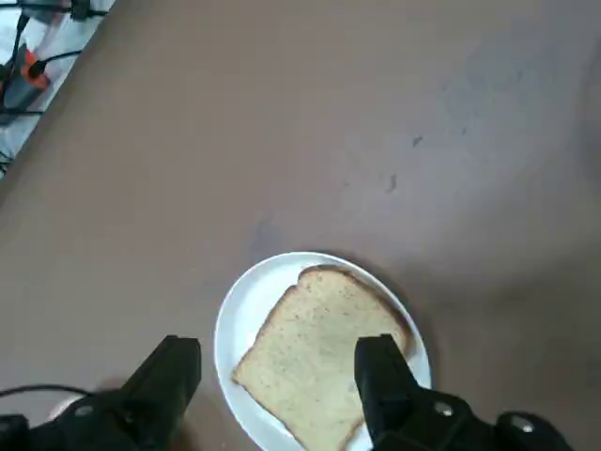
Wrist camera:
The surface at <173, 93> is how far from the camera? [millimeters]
354

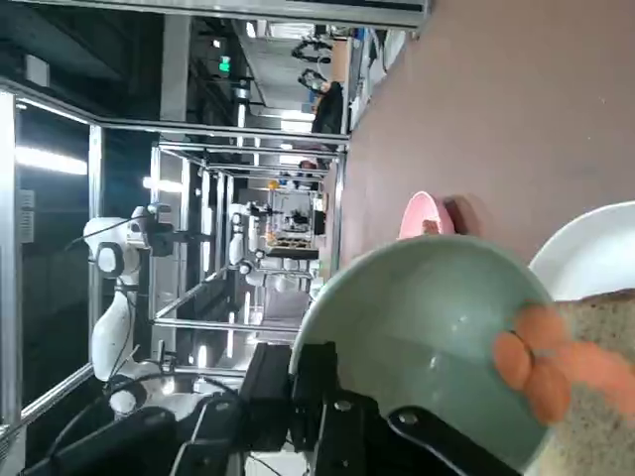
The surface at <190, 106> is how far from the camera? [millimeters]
5284

